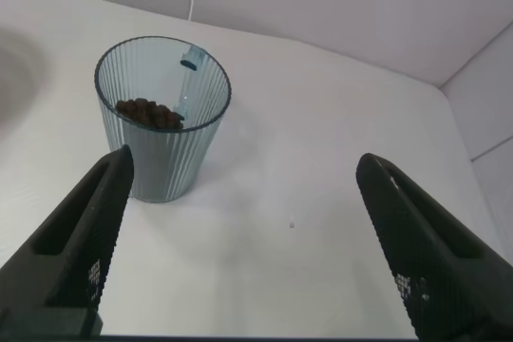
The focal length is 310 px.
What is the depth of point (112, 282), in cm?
22.3
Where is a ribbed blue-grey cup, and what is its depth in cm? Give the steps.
Position in the image: (158, 69)
Endpoints: (151, 36), (186, 190)
Span in pixels = sqrt((186 - 151)^2 + (190 - 36)^2) = 158 px
Real span: about 12.2 cm
Depth = focal length * real span / span in pixels = 310 * 12.2 / 158 = 23.9 cm
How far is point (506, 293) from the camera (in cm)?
6.7
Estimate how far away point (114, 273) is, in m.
0.23
